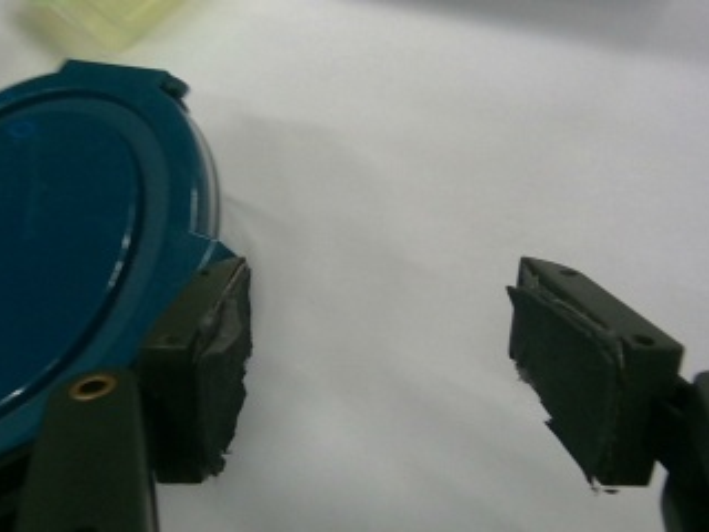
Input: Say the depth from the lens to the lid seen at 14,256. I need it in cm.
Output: 13.8
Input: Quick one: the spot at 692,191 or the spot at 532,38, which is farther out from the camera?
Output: spot at 532,38
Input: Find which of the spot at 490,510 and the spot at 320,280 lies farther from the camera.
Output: spot at 320,280
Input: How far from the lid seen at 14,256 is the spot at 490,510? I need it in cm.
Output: 15.9
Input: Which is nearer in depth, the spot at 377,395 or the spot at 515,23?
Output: spot at 377,395
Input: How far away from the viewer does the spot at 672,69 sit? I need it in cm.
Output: 18.8
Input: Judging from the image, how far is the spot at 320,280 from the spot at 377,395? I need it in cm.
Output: 5.0
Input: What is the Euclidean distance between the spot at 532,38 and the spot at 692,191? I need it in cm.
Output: 9.4
